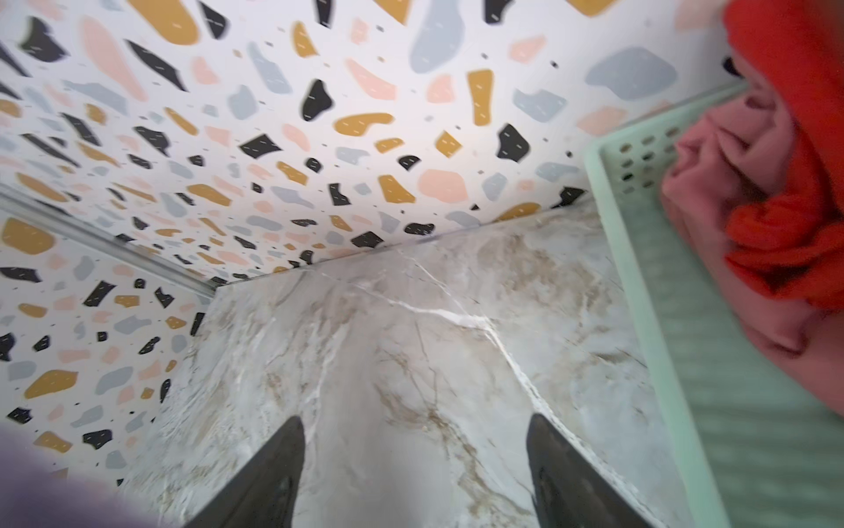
To place the pale green basket @ (x=757, y=438) at the horizontal centre of the image, should we move it left or right? Answer: Left
In terms of horizontal position, does the cloth @ (x=763, y=259) sit left of the gripper? True or false? Answer: False
Will moving the gripper forward by 30 mm undershoot the cloth @ (x=763, y=259) at the fingertips? True or false? Answer: True
Moving the cloth @ (x=763, y=259) toward the pale green basket @ (x=757, y=438): up or down, as seen in the picture? Answer: Down
